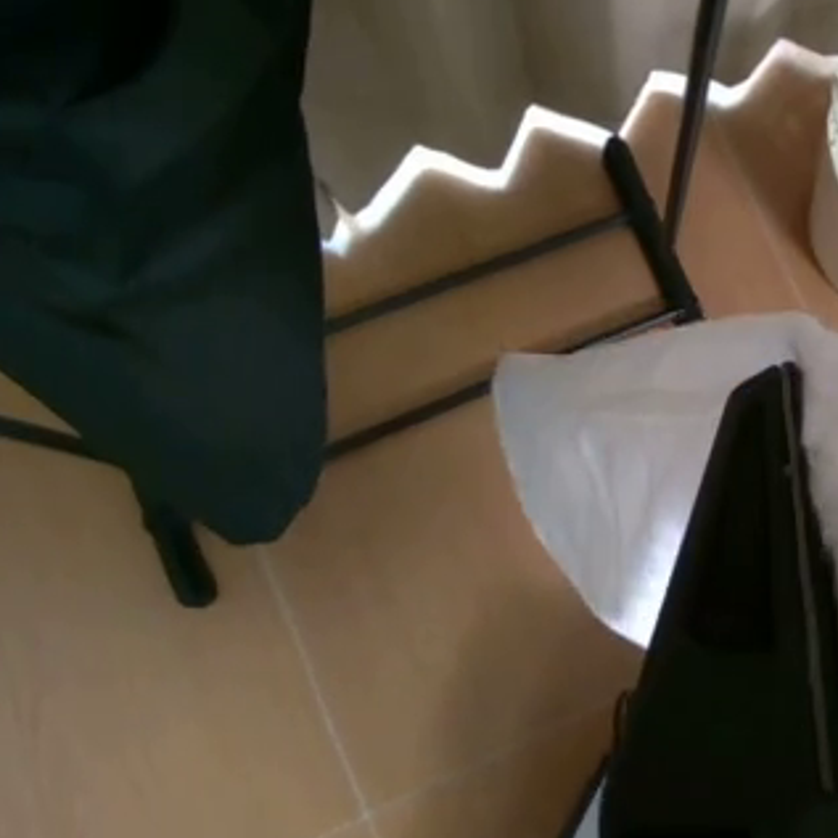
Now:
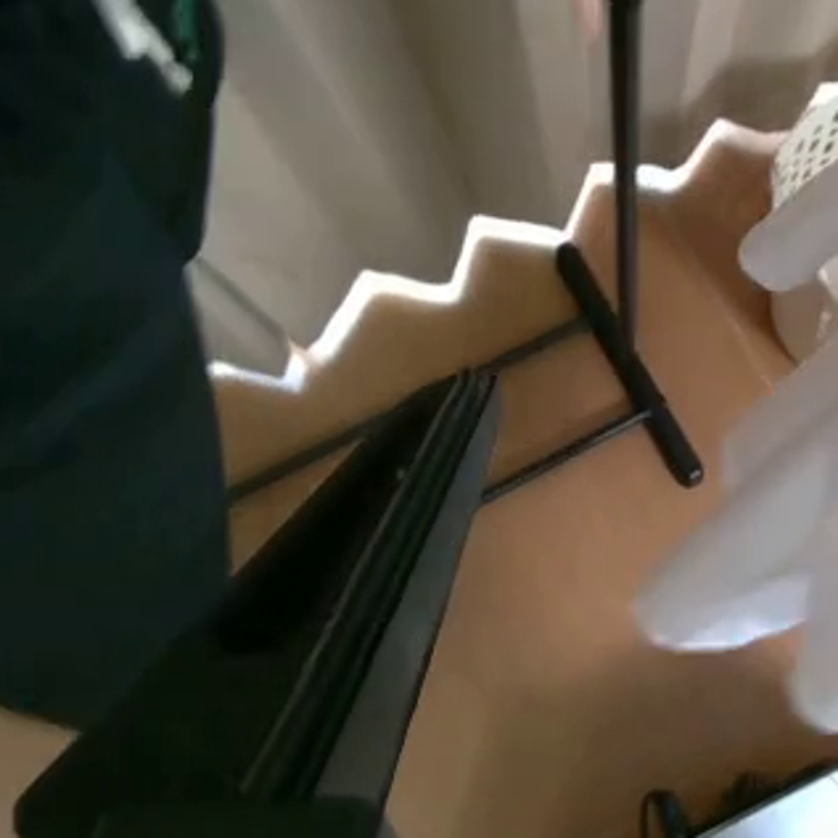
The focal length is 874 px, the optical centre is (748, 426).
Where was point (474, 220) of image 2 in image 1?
[530, 109]
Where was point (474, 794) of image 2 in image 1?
[481, 655]
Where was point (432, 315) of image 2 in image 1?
[477, 199]
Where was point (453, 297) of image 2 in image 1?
[500, 184]
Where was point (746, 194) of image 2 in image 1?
[800, 113]
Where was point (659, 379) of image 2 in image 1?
[693, 281]
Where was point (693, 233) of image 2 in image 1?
[743, 150]
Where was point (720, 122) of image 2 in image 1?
[782, 42]
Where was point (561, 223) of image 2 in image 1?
[616, 123]
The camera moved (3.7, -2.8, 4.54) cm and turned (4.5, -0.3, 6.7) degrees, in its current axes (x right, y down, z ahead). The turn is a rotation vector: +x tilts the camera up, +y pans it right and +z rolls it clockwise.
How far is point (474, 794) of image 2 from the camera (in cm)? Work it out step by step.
In image 1: (481, 655)
Lens distortion: small
Corrected for the turn = (481, 655) rotated by (-4.5, 0.3, -6.7) degrees = (513, 760)
Disparity in x = 513 - 474 = 39 px
Pixels from centre = 513 - 748 = -235 px
Depth = (focal length * move right - pixels from centre * move ahead) / disparity = (874 * 3.7 - (-235) * 4.54) / 39 = (3233.8 - (-1066.9)) / 39 = 4300.7 / 39 = 110.3 cm
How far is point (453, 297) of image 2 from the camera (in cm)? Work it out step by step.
In image 1: (500, 184)
Lens distortion: small
Corrected for the turn = (500, 184) rotated by (-4.5, 0.3, -6.7) degrees = (487, 286)
Disparity in x = 487 - 453 = 34 px
Pixels from centre = 487 - 748 = -261 px
Depth = (focal length * move right - pixels from centre * move ahead) / disparity = (874 * 3.7 - (-261) * 4.54) / 34 = (3233.8 - (-1184.94)) / 34 = 4418.74 / 34 = 130.0 cm
